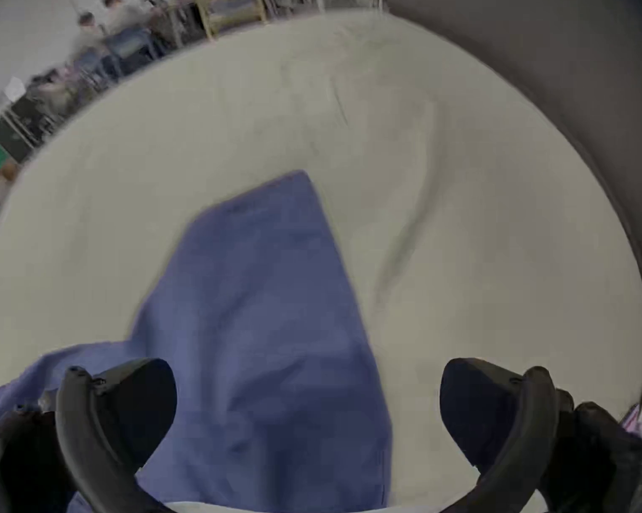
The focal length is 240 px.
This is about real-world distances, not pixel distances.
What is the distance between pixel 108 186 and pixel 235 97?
0.246m

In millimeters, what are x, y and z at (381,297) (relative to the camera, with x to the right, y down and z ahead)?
(45, 30, 173)

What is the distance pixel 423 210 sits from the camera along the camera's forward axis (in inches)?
7.87

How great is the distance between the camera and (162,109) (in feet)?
1.106

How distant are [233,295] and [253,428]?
10.4cm

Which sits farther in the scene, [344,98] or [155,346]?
[344,98]

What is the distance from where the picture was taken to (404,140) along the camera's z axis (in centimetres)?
23.7

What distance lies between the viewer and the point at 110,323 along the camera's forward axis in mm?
176

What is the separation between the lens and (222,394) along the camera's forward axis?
0.151 metres

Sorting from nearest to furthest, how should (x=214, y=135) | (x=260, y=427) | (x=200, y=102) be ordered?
(x=260, y=427), (x=214, y=135), (x=200, y=102)

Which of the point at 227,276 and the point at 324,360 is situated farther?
the point at 227,276

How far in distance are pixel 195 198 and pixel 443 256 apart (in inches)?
9.63

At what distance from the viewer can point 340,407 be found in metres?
0.144

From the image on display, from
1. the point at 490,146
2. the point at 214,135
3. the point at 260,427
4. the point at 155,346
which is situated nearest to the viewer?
the point at 260,427

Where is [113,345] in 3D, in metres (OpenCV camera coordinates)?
(-0.202, 0.091, 0.166)

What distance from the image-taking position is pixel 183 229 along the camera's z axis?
212mm

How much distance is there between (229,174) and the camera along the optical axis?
0.236 metres

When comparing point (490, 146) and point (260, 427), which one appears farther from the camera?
point (490, 146)

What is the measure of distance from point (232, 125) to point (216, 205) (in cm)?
13.7

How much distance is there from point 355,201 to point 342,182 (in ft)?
0.085

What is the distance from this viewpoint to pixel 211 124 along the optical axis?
0.930 ft

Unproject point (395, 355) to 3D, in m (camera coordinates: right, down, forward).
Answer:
(0.053, 0.070, 0.155)

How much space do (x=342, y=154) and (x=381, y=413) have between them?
233 millimetres
